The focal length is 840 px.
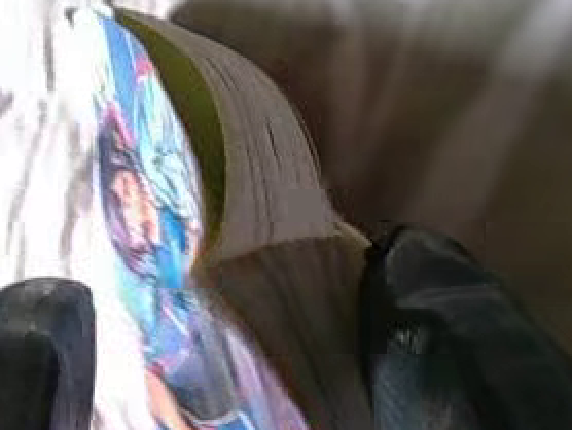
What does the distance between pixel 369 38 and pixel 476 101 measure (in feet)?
0.116

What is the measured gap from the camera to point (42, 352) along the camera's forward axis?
2.81 inches

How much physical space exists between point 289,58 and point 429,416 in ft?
0.444

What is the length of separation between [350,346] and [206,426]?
75mm

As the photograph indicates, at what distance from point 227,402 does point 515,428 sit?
0.076 metres

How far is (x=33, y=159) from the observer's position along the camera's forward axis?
36.2cm

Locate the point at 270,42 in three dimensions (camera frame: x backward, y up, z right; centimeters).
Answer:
(-20.5, 4.1, -0.4)

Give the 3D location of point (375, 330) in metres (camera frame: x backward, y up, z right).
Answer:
(-0.087, -0.012, 0.009)

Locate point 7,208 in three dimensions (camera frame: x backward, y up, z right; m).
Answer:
(-0.398, 0.003, -0.139)

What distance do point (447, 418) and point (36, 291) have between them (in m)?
0.044

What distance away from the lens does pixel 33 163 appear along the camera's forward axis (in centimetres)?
36.2

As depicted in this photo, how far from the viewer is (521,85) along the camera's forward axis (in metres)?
0.137

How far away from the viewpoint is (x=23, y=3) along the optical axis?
38.4 cm

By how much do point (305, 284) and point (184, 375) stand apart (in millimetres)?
76

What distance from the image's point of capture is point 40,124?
35.9 cm

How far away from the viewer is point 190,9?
0.804 ft

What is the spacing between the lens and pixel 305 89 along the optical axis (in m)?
0.190

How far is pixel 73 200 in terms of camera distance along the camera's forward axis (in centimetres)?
32.5
